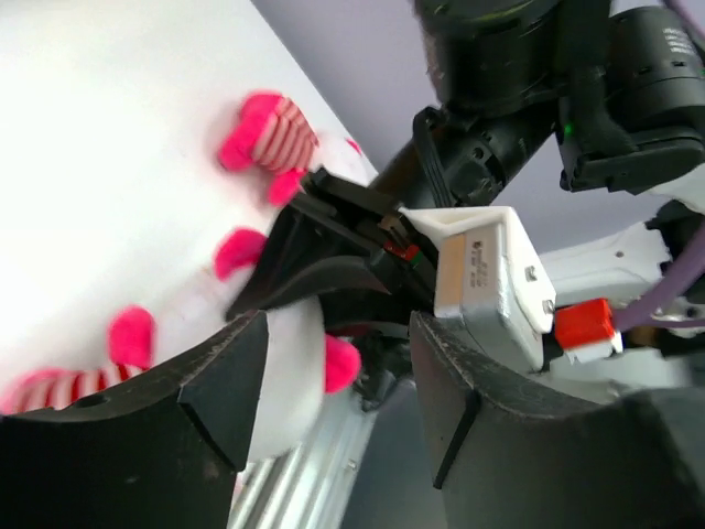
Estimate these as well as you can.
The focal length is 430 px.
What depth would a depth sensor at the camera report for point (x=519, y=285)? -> Depth: 5.5 inches.
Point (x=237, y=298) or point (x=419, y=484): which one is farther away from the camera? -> Point (x=419, y=484) is more distant.
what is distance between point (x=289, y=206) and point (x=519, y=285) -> Roughly 5.6 inches in a straight line.
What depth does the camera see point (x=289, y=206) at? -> Somewhere near 9.5 inches.
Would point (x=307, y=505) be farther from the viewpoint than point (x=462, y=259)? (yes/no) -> Yes.
